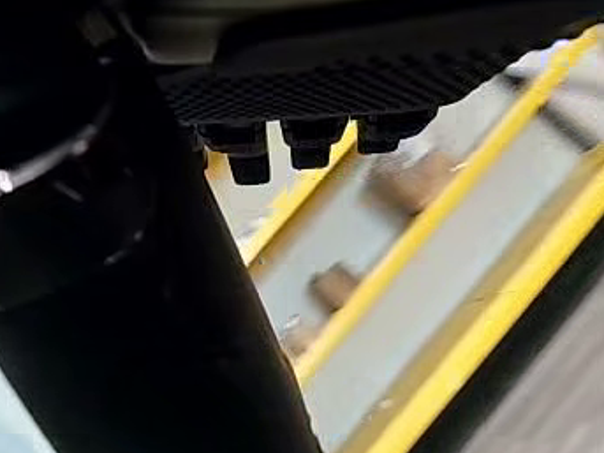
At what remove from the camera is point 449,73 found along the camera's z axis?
0.258 ft

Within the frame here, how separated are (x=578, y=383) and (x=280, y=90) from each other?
59.15 inches

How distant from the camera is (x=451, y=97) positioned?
8.9 cm

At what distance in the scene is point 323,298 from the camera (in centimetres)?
188.2

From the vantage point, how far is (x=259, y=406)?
0.071 metres

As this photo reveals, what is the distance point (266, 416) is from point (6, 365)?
35 mm

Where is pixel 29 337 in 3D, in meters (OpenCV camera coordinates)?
(-0.032, 0.013, 0.059)

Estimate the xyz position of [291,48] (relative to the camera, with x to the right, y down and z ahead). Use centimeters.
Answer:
(-0.2, -2.1, 6.8)

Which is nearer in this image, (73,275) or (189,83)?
(73,275)

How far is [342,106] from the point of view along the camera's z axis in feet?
0.298

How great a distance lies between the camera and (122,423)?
0.065 meters

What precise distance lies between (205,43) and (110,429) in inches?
1.96

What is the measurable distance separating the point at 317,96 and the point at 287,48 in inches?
0.75

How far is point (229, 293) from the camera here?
0.067 metres

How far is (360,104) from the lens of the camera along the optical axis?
0.090m

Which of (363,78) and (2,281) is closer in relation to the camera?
(2,281)

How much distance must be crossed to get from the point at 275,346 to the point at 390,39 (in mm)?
47

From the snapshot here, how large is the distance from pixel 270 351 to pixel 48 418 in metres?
0.032

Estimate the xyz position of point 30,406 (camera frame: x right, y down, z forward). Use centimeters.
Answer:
(-3.6, 2.4, 6.6)

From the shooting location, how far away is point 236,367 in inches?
2.65

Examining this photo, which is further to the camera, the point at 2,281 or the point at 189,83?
the point at 189,83
